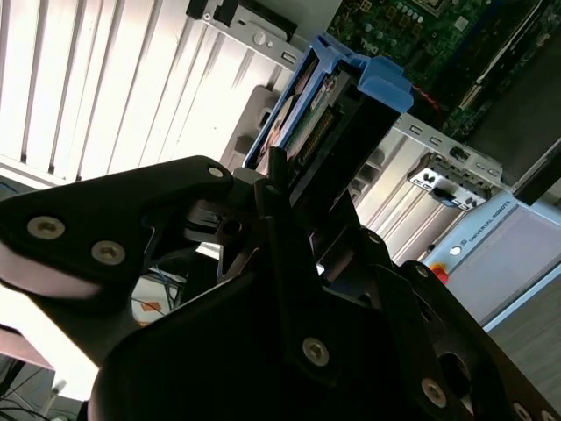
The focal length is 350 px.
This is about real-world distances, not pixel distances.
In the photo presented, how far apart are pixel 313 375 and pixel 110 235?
0.050 m

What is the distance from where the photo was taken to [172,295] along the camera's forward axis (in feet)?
5.201

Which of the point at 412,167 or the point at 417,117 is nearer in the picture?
the point at 417,117

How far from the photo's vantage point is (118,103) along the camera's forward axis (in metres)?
0.463

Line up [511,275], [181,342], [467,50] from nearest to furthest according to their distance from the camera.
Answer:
[181,342], [467,50], [511,275]

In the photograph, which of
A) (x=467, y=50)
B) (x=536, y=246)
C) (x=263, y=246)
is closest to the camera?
(x=263, y=246)

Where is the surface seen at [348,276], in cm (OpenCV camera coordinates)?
(2.3, 2.3, 11.9)

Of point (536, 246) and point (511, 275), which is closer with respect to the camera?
point (536, 246)

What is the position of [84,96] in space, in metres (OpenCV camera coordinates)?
(-0.261, -0.150, 0.459)

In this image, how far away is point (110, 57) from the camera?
0.433 m

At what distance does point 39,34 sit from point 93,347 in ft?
1.643

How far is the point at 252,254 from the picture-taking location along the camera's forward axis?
98 mm

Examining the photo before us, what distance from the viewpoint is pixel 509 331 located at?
1945mm

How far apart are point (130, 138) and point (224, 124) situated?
0.138 meters

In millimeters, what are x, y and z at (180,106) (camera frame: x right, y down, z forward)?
(-134, -137, 465)

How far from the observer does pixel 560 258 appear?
0.558 meters

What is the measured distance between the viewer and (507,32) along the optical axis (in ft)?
1.124

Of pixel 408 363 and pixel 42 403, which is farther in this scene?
pixel 42 403

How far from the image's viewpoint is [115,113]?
0.471 meters

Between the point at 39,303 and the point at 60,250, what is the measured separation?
1.1 cm

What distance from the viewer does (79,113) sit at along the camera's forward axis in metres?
0.471

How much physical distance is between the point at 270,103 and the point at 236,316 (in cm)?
39.4

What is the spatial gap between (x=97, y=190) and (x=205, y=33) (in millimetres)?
396
